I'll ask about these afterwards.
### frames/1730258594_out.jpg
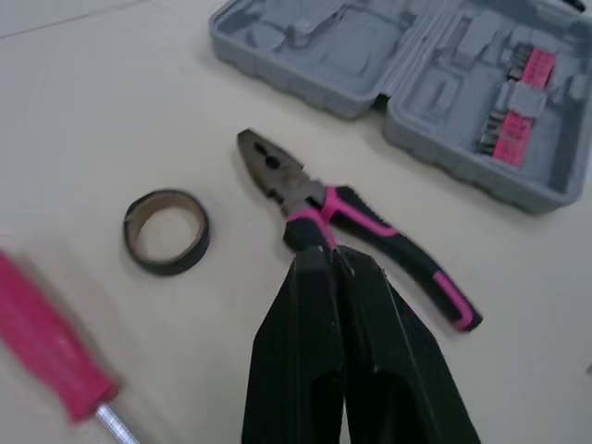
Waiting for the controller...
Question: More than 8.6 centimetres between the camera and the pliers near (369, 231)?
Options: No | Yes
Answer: Yes

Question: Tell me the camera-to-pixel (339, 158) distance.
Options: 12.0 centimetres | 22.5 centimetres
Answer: 22.5 centimetres

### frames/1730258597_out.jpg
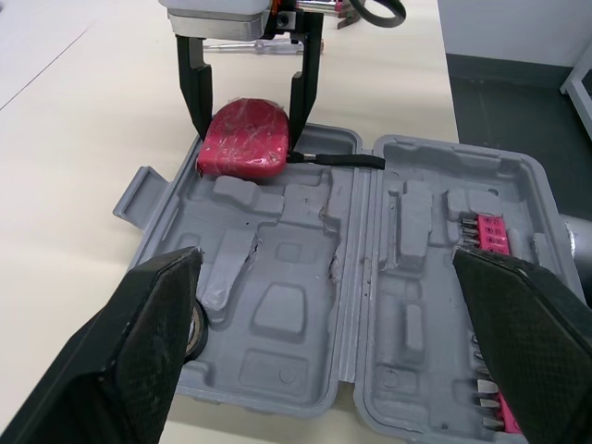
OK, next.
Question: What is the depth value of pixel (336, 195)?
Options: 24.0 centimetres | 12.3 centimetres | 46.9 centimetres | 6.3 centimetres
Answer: 24.0 centimetres

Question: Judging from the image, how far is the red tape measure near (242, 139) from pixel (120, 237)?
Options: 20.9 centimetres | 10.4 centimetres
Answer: 10.4 centimetres

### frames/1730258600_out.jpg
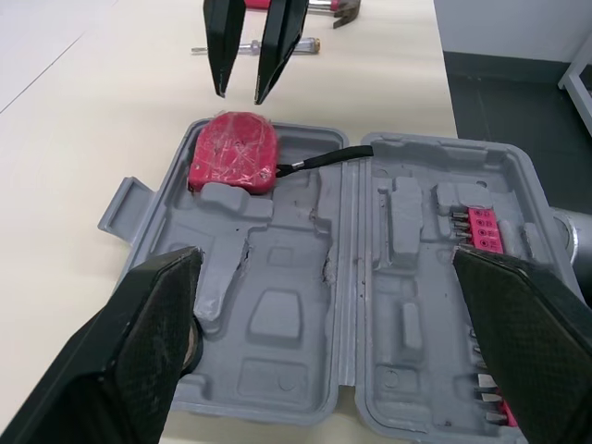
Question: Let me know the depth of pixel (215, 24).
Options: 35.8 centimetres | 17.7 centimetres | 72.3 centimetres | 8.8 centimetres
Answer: 17.7 centimetres

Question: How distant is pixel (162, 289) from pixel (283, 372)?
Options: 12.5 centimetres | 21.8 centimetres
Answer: 12.5 centimetres

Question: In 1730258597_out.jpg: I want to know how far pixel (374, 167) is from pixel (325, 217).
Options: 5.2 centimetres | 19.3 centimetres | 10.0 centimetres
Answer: 5.2 centimetres

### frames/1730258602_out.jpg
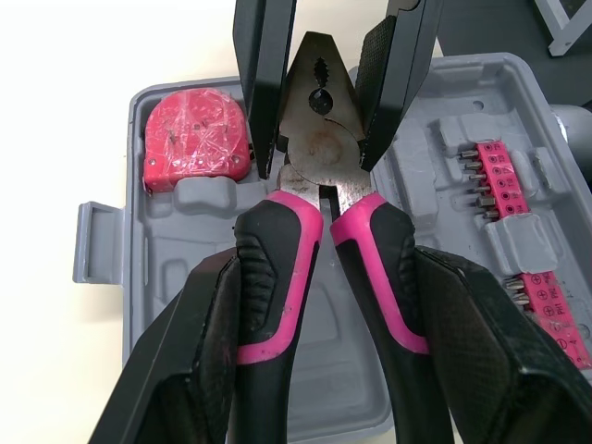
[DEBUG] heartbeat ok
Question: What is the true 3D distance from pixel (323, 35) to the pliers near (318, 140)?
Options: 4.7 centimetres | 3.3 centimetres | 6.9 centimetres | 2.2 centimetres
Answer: 3.3 centimetres

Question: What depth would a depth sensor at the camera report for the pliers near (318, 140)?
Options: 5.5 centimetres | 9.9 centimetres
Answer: 9.9 centimetres

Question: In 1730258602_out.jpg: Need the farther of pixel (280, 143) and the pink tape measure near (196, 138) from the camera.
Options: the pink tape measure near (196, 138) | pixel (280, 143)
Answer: the pink tape measure near (196, 138)

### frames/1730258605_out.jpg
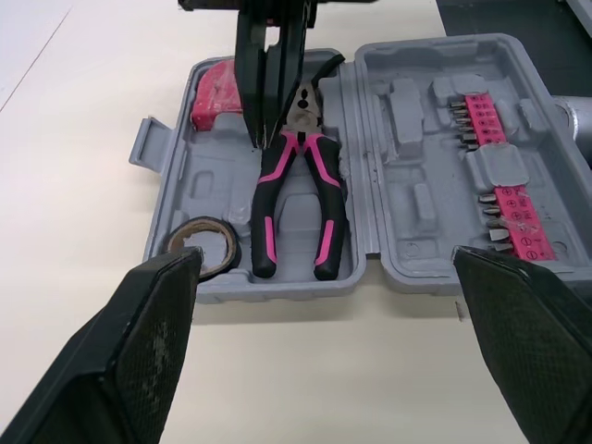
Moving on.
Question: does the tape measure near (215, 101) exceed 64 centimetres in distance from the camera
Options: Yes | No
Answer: No

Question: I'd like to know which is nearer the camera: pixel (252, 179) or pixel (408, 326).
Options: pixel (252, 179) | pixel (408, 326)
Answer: pixel (408, 326)

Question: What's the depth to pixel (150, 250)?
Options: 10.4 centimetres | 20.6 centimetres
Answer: 20.6 centimetres

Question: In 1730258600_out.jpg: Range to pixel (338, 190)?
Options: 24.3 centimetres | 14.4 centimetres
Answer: 24.3 centimetres

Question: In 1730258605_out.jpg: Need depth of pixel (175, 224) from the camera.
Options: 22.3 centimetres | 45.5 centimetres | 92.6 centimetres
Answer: 22.3 centimetres

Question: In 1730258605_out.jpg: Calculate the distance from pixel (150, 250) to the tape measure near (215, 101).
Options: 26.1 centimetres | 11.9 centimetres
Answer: 11.9 centimetres

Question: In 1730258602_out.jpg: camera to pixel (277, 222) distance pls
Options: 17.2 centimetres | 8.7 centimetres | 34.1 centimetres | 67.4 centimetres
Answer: 8.7 centimetres

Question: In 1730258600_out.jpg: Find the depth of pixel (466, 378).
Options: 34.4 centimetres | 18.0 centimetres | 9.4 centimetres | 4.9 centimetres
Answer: 18.0 centimetres

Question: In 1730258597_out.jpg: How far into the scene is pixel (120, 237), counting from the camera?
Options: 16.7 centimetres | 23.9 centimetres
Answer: 23.9 centimetres

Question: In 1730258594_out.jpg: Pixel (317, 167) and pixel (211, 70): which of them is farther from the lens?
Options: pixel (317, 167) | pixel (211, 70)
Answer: pixel (211, 70)

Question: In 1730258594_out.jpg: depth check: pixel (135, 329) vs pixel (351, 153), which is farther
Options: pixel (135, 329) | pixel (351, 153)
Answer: pixel (351, 153)

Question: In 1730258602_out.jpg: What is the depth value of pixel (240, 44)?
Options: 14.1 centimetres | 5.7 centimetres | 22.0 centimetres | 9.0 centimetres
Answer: 9.0 centimetres

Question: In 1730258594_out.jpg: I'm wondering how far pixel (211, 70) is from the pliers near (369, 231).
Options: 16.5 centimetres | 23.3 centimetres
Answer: 16.5 centimetres

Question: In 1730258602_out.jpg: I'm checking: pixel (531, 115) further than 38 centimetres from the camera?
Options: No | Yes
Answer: No

